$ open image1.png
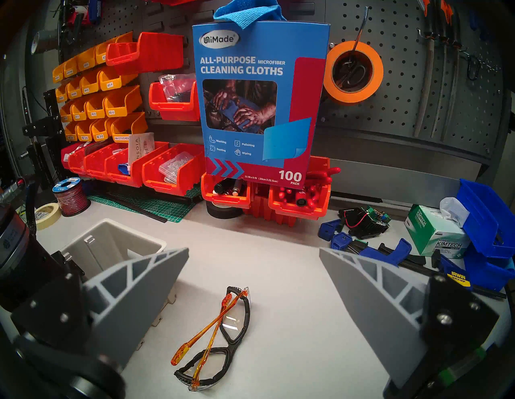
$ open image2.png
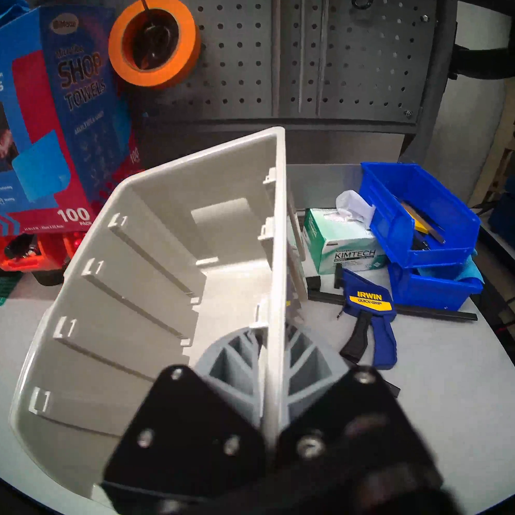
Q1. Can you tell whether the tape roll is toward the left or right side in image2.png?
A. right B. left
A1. B

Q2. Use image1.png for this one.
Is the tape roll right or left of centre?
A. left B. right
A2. B

